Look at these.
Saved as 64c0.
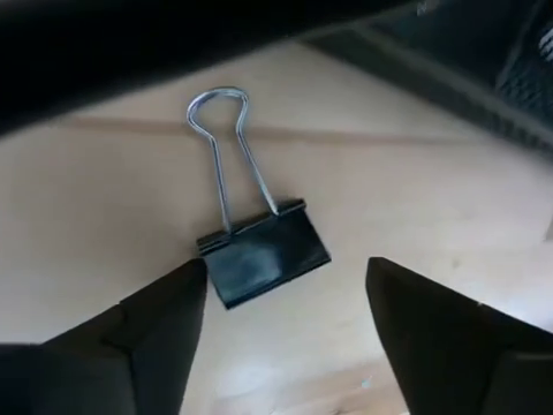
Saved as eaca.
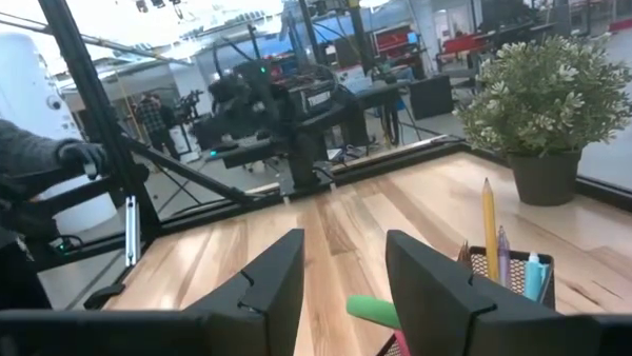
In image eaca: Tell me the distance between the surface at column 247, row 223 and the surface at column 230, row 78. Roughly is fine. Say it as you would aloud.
twenty-nine centimetres
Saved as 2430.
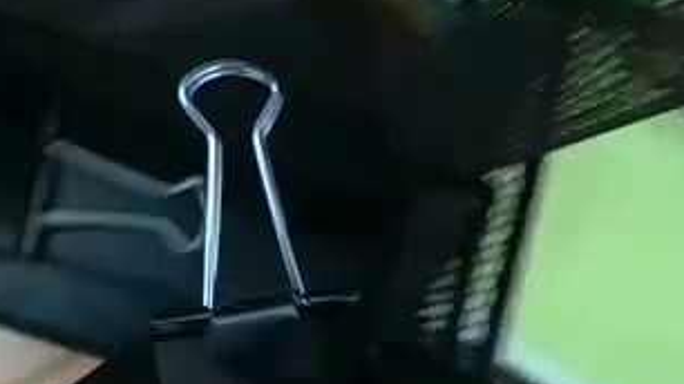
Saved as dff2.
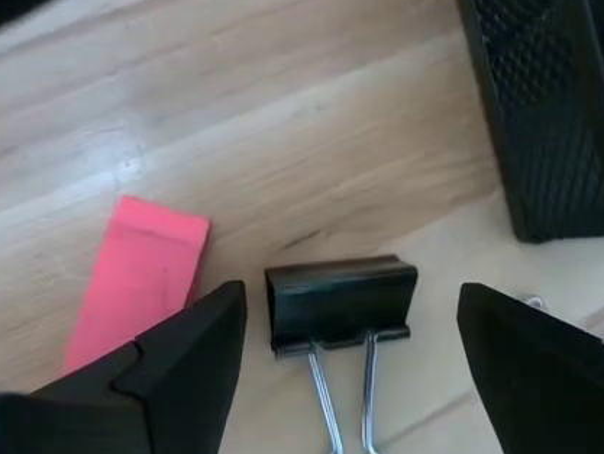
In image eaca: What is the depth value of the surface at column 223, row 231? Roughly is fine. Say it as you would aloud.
seventy centimetres
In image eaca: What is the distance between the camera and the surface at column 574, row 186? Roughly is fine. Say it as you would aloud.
forty-six centimetres
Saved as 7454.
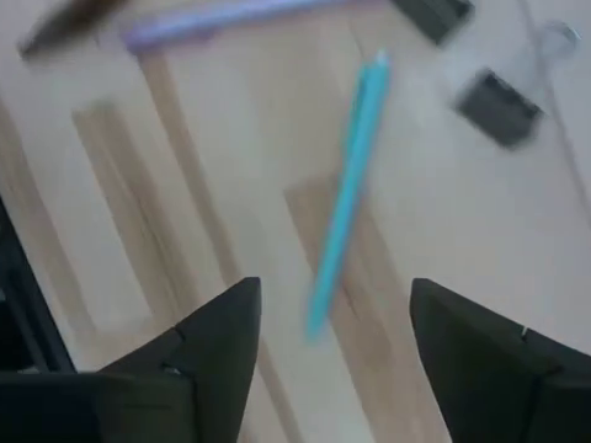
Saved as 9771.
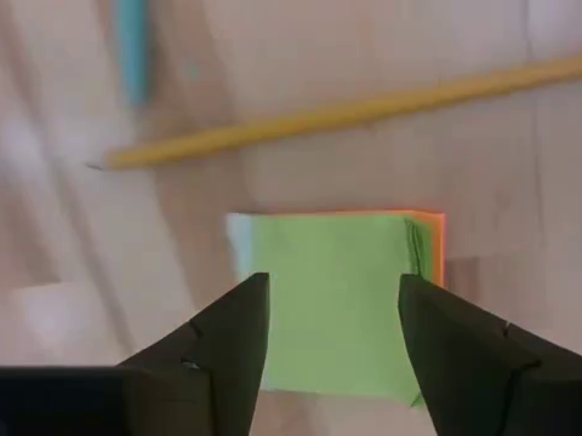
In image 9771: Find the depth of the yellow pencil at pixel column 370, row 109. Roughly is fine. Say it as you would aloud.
twelve centimetres
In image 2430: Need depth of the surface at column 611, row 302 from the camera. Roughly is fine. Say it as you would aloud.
nineteen centimetres
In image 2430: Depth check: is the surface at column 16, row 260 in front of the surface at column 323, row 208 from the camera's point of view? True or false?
true
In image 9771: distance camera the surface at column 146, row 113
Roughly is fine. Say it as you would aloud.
fourteen centimetres
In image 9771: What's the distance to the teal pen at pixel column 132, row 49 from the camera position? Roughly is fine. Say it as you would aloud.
thirteen centimetres
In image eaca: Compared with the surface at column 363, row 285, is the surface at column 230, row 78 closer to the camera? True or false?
false
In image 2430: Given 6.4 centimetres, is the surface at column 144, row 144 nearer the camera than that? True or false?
false
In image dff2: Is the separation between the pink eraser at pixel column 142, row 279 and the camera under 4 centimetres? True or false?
false
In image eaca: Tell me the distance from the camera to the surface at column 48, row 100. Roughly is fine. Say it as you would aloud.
three hundred seventy centimetres
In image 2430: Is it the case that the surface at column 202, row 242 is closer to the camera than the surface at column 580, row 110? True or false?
false
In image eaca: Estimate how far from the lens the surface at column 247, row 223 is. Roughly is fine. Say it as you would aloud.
seventy centimetres
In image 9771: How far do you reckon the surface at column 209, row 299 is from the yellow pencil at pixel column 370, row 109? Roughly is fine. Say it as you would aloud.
ten centimetres
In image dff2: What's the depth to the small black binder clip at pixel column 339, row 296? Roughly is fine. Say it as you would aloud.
ten centimetres
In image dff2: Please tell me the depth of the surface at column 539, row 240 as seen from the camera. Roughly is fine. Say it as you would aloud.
twelve centimetres
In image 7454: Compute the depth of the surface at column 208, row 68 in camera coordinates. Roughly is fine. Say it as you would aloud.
nineteen centimetres
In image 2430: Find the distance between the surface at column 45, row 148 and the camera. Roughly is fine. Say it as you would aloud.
fourteen centimetres
